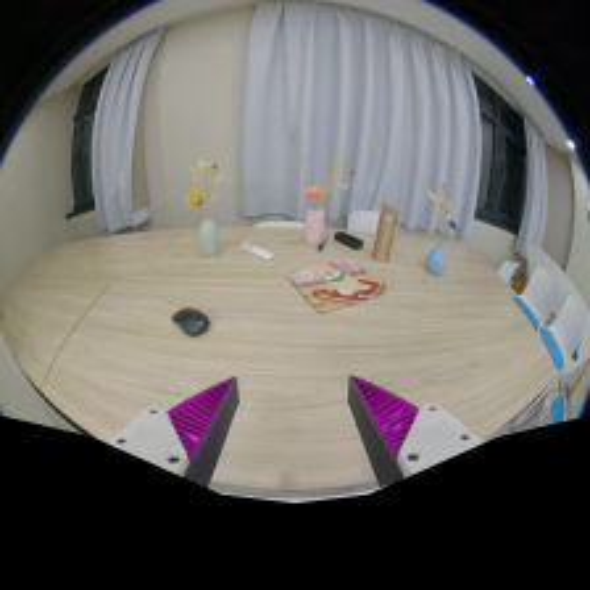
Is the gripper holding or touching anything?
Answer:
No, its jaws are open and nothing is between them.
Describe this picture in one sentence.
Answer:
A gripper with two purple-lined fingers faces a light wooden table with vases of flowers, a black computer mouse, a colorful printed item and a few other small objects, in a room with pale curtains.
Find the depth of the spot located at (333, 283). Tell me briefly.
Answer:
It's about 65.8 cm away.
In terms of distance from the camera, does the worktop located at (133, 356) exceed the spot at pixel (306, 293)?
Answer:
No.
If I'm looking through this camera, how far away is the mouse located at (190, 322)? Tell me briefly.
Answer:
About 45.4 cm.
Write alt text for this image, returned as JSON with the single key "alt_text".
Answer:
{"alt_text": "Fisheye view of an open gripper over a light wooden table with three flower vases, a dark computer mouse and a colorful printed item, with pale curtains behind."}
